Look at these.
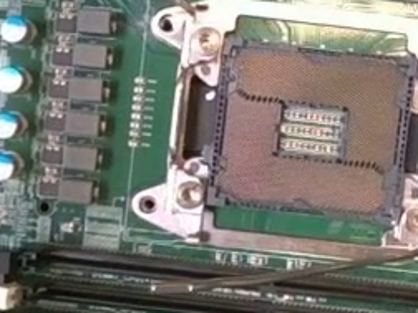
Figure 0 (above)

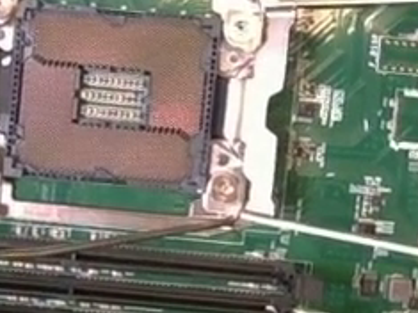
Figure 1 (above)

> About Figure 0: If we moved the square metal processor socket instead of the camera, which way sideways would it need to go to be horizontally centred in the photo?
Left
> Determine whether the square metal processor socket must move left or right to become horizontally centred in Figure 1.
Right
